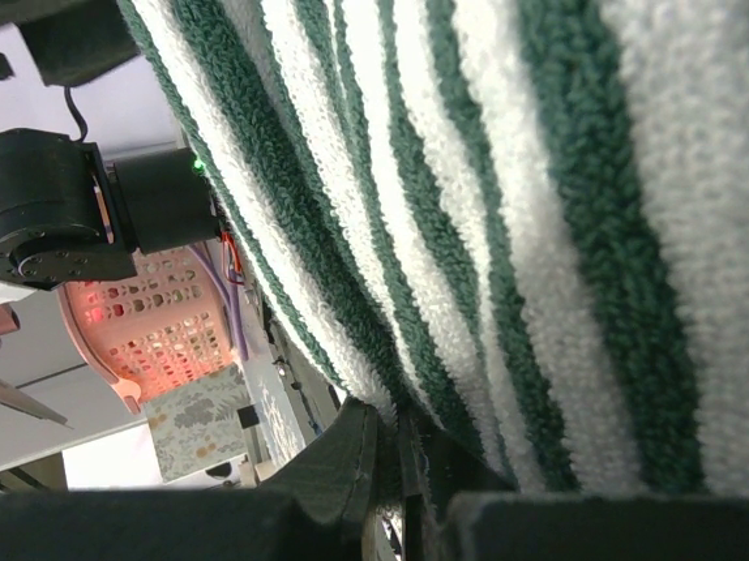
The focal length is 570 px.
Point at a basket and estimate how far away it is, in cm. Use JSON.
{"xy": [144, 320], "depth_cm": 70.0}
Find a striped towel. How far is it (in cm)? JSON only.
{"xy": [585, 202], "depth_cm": 5.5}
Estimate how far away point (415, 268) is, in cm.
8.8
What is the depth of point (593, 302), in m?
0.059
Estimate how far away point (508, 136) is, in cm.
5.8
